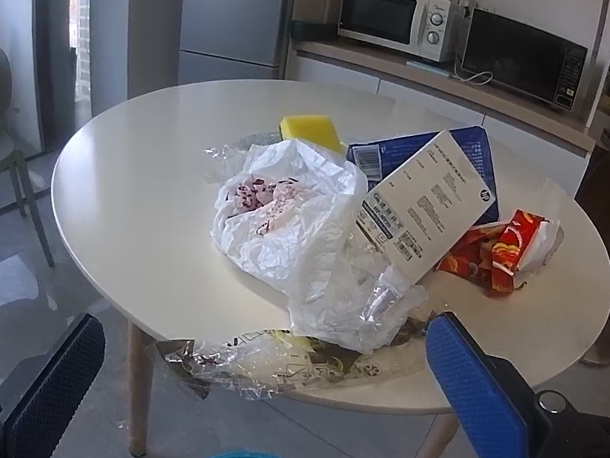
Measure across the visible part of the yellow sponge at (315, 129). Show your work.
Physical span ≈ 5.7 cm
Edge pixels: (281, 121), (337, 135)
Span in the image = sqrt((337 - 281)^2 + (135 - 121)^2) = 58 px
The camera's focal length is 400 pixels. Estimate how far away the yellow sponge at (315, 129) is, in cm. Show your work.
Distance = focal length * physical span / span in the image = 400 * 5.7 / 58 = 39.3 cm
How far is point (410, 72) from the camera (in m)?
1.22
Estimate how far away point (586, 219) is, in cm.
44.8
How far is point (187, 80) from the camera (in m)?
1.65
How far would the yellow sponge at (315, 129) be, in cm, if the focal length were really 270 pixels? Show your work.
Distance = focal length * physical span / span in the image = 270 * 5.7 / 58 = 26.5 cm
